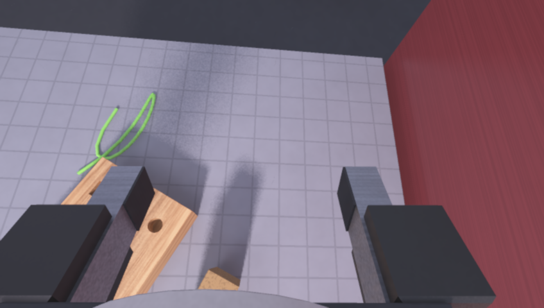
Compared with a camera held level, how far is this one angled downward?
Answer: Around 68°.
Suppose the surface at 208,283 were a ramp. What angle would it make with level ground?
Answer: Around 0°.
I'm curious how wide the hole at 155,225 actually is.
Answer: Around 2 cm.
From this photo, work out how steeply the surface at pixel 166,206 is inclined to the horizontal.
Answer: Around 0°.
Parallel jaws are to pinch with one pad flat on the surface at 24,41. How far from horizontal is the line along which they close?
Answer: Around 90°.
